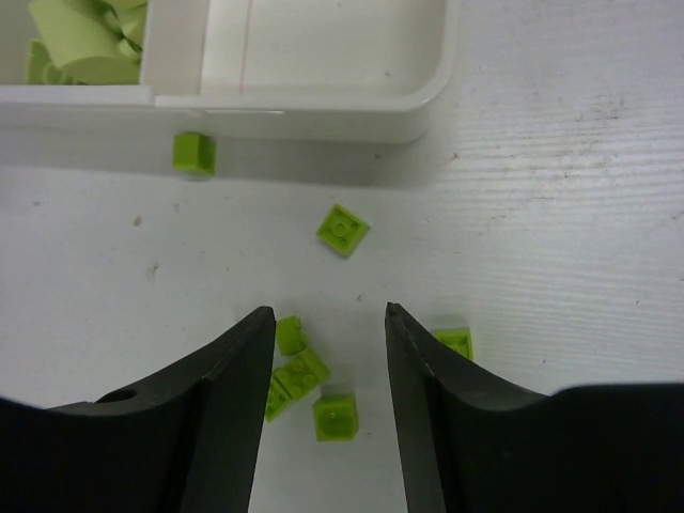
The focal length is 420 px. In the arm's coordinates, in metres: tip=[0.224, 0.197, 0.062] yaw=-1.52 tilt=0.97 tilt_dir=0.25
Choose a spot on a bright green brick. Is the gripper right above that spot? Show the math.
Bright green brick: at (343, 230)
Spot straight below the gripper: (357, 308)
Offset right in the image ≈ -0.002 m
Offset up in the image ≈ 0.033 m
Image right, in the arm's axes = (cos(yaw), sin(yaw)) = (cos(-1.52), sin(-1.52)) = (0.051, -0.999)
Image up, in the arm's axes = (-sin(yaw), cos(yaw)) = (0.999, 0.051)
Move = offset right * image right + offset up * image up = -0.002 * (0.051, -0.999) + 0.033 * (0.999, 0.051) = (0.033, 0.004) m
Target = tip + move = (0.224, 0.197) + (0.033, 0.004) = (0.257, 0.201) m
Distance to move = sqrt(0.033^2 + 0.004^2) = 0.033 m
Lined up (within 0.02 m)? 0.033 >= 0.02, so no
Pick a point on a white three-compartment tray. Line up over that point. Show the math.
White three-compartment tray: at (331, 70)
Spot straight below the gripper: (357, 308)
Offset right in the image ≈ -0.009 m
Offset up in the image ≈ 0.107 m
Image right, in the arm's axes = (cos(yaw), sin(yaw)) = (cos(-1.52), sin(-1.52)) = (0.051, -0.999)
Image up, in the arm's axes = (-sin(yaw), cos(yaw)) = (0.999, 0.051)
Move = offset right * image right + offset up * image up = -0.009 * (0.051, -0.999) + 0.107 * (0.999, 0.051) = (0.106, 0.014) m
Target = tip + move = (0.224, 0.197) + (0.106, 0.014) = (0.330, 0.211) m
Distance to move = sqrt(0.106^2 + 0.014^2) = 0.107 m
Lined up to begin with (within 0.02 m)? 0.107 >= 0.02, so no
